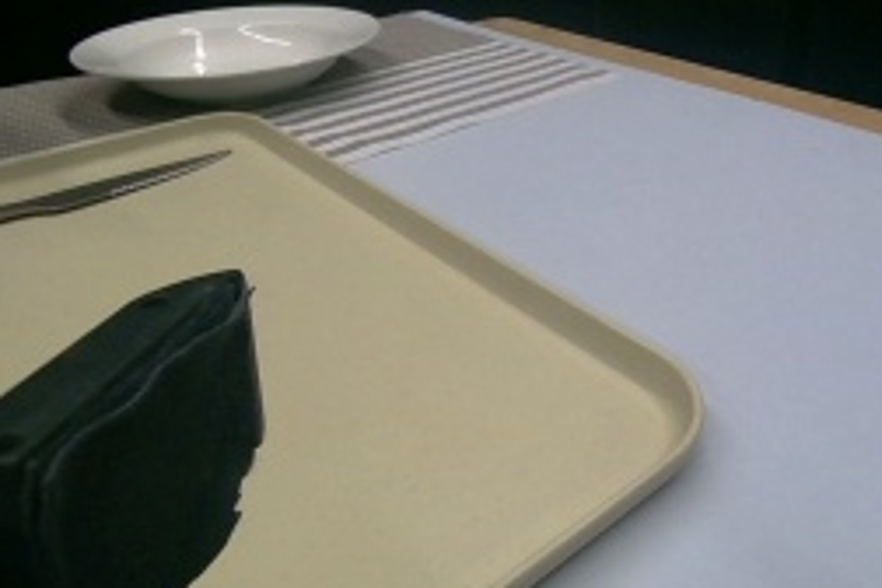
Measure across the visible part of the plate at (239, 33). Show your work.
Real size ~ 19.7 cm
Edge pixels: (71, 54), (344, 54)
Apparent size = 344 - 71 = 273 px
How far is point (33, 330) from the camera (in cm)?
28.8
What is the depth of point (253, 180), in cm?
40.8
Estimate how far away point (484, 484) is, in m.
0.220
